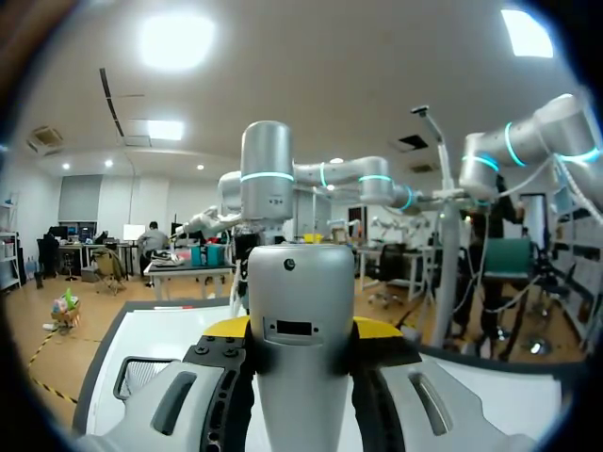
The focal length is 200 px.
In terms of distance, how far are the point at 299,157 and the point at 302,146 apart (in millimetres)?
502

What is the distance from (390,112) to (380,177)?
7.113 feet

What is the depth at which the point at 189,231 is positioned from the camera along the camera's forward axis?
4.743 feet

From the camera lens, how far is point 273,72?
60.64 inches

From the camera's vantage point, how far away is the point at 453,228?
2.633 ft

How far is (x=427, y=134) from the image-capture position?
7.981 ft

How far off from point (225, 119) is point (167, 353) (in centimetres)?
292.2

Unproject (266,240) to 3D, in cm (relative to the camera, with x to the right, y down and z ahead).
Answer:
(-6.7, 1.2, 32.7)

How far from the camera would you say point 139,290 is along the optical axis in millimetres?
2475

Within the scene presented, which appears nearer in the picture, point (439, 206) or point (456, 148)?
point (439, 206)

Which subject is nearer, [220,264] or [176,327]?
[176,327]

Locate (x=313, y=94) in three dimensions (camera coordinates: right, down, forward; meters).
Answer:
(0.081, -1.628, 1.936)

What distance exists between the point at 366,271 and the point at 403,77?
306.7 cm

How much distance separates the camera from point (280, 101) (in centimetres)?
206.6

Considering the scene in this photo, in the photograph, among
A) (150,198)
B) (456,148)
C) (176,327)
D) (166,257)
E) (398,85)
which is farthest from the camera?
(150,198)

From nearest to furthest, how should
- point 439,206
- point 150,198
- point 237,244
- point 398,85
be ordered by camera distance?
point 237,244 < point 439,206 < point 398,85 < point 150,198

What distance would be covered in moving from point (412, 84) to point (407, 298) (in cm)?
297.9

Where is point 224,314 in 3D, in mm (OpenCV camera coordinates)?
(-252, 250, 545)

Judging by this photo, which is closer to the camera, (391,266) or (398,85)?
(398,85)

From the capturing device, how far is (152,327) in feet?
1.18

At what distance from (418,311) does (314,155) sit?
10.794 feet

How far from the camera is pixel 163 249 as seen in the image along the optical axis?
3057mm

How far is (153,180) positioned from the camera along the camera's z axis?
11.877 ft
